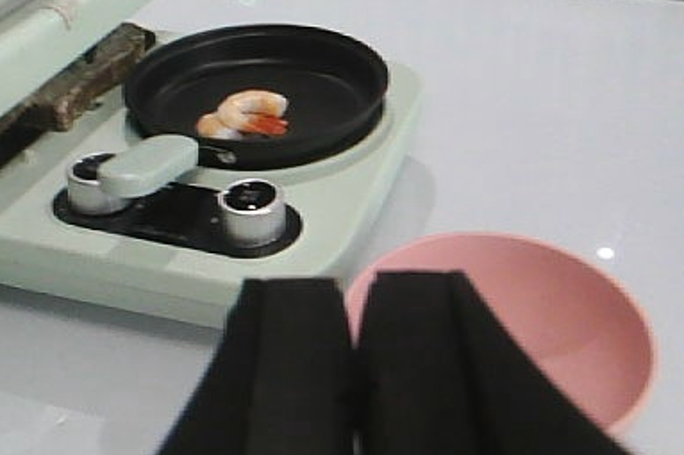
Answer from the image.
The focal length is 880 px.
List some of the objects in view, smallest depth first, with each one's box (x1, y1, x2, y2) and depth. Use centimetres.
pink plate: [346, 232, 655, 432], 40.3 cm
shrimp: [196, 112, 243, 139], 51.7 cm
shrimp: [216, 89, 288, 136], 52.3 cm
black frying pan: [123, 25, 389, 170], 58.0 cm

